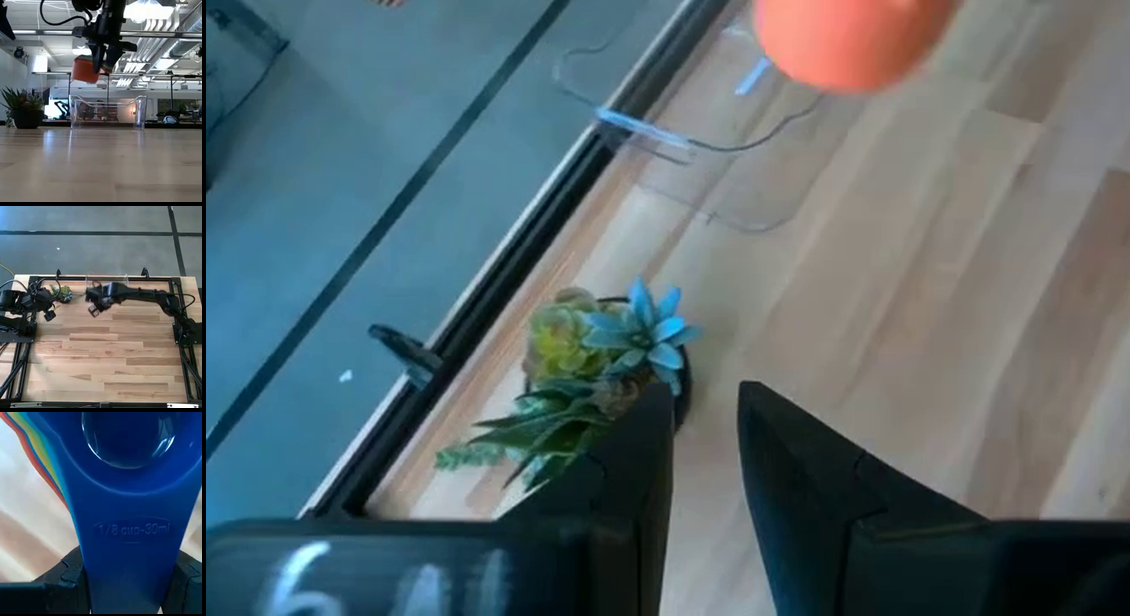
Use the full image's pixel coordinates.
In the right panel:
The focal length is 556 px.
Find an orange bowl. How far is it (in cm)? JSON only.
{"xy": [853, 35], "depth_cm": 20.6}
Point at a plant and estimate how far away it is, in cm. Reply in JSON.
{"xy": [597, 358], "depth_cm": 30.4}
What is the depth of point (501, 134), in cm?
183.4
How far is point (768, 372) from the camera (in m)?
0.354
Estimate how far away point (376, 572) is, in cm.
3.6
